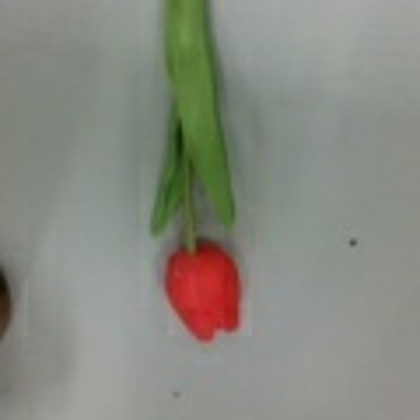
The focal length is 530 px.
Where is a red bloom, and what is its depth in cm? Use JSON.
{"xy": [204, 292], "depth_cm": 22.8}
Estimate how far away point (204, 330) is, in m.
0.24
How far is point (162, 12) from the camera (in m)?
0.21
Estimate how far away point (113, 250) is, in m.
0.25
